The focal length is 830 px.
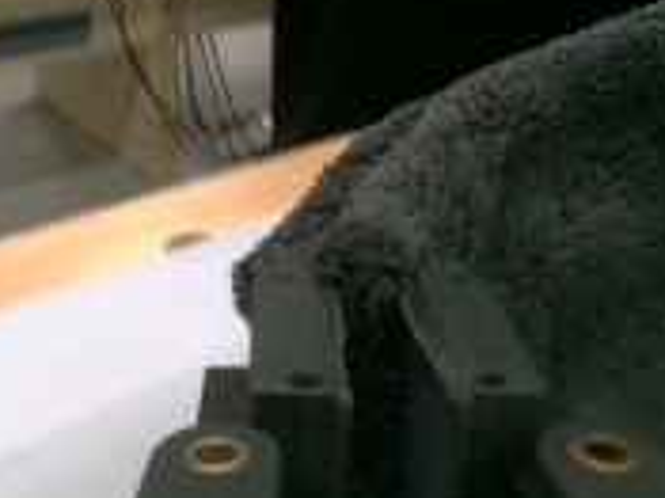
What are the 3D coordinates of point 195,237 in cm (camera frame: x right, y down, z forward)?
(-9.8, -0.8, 58.1)

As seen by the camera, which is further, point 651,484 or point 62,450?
point 62,450

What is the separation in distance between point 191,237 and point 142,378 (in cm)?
17.1

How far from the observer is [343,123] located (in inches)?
64.23

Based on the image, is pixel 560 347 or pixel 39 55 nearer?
pixel 560 347

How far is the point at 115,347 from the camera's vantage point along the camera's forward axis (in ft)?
1.460

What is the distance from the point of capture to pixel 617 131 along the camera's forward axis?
16.0cm

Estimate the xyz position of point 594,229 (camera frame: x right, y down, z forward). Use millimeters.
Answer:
(48, -3, 154)

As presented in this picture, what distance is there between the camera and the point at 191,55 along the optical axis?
5.858 ft

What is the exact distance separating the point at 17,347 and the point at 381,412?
15.03 inches

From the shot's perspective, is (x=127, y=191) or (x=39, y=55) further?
(x=127, y=191)

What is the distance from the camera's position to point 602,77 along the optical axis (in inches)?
6.23

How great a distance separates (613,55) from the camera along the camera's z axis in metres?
0.159

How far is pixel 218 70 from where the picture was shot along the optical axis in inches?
74.58

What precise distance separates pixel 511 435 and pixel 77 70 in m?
2.000

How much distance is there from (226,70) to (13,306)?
152.0 centimetres

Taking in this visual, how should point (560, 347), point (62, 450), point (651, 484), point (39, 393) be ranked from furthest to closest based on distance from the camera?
point (39, 393)
point (62, 450)
point (560, 347)
point (651, 484)

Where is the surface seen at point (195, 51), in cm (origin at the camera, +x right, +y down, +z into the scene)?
(-29.9, -42.7, 178.8)

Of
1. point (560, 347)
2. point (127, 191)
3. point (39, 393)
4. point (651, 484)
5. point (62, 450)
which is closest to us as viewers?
point (651, 484)

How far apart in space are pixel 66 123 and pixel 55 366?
1.726m

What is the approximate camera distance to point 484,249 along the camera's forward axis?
0.131 m

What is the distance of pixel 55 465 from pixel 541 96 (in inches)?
11.83

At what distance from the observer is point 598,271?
15.0 centimetres
